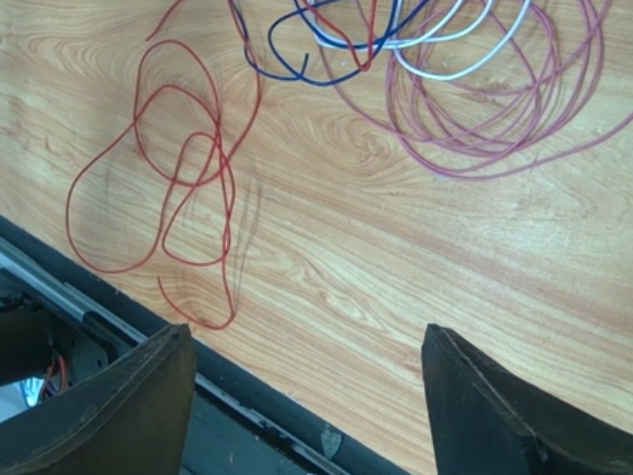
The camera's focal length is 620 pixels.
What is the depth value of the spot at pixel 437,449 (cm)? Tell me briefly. Looking through the camera, the spot at pixel 437,449 is about 12.8 cm away.
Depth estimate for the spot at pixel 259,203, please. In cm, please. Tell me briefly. The spot at pixel 259,203 lies at roughly 38.1 cm from the camera.
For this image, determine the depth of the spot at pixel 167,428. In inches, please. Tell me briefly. The estimated depth of the spot at pixel 167,428 from the camera is 4.7 in.
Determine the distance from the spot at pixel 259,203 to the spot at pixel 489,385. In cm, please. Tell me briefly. Straight-line distance, the spot at pixel 259,203 to the spot at pixel 489,385: 29.2 cm.
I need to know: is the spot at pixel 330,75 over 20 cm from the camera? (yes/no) yes
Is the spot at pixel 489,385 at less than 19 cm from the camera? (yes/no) yes
